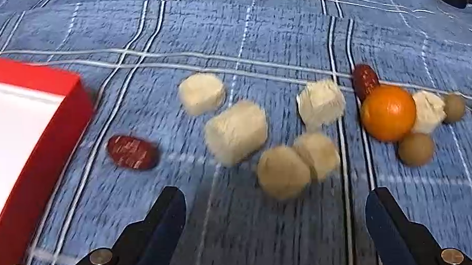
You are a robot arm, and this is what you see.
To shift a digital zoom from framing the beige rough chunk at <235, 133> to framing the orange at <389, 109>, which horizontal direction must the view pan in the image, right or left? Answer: right
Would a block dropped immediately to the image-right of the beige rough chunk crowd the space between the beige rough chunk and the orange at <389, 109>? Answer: yes
